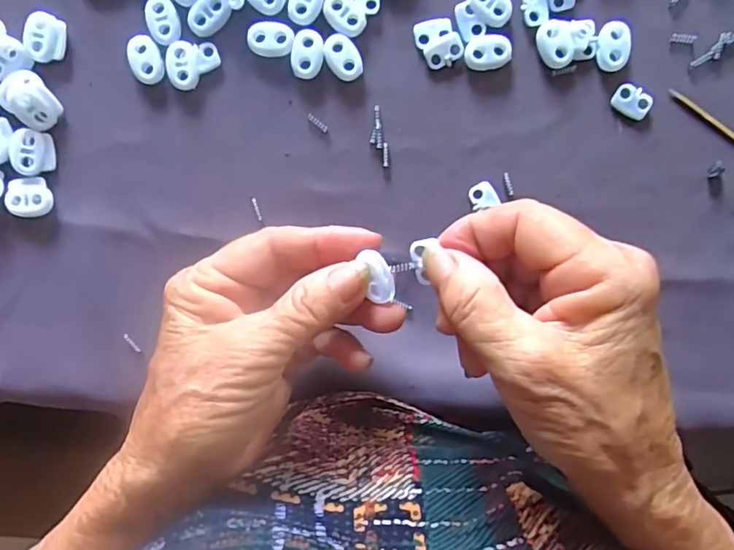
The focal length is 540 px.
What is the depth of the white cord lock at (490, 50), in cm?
26.0
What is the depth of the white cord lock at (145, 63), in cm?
26.0
